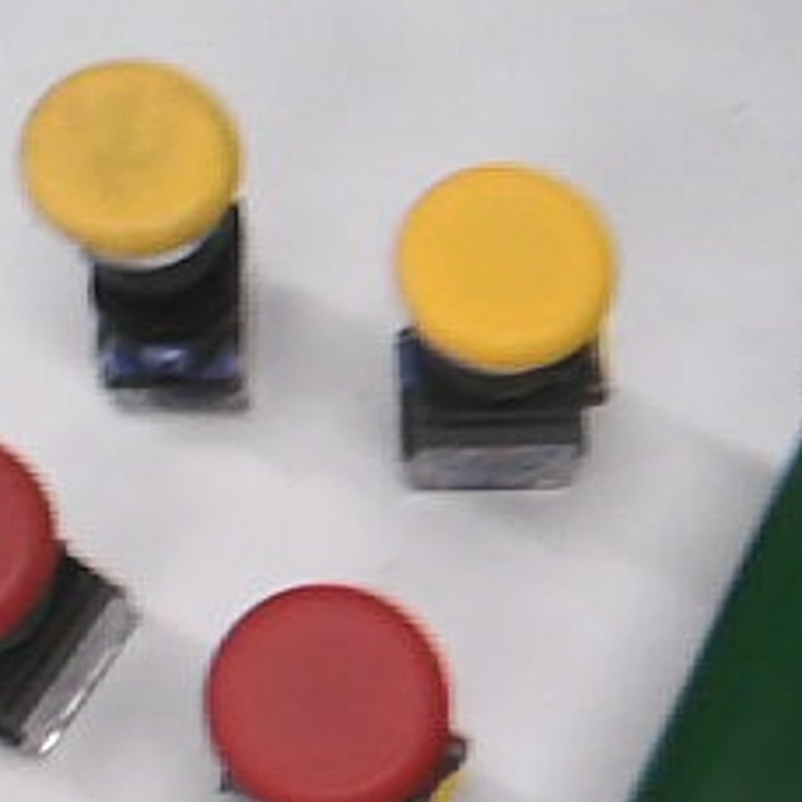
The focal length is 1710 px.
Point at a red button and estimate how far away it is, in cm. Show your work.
Pixel: (330, 695)
Edges: (208, 705), (446, 705)
Apparent size = 446 - 208 = 238 px
Physical size ~ 3.6 cm
Depth = focal length * physical size / apparent size = 1710 * 3.6 / 238 = 25.9 cm
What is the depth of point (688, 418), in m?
0.359
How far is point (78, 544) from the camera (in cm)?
34.7
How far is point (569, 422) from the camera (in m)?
0.323
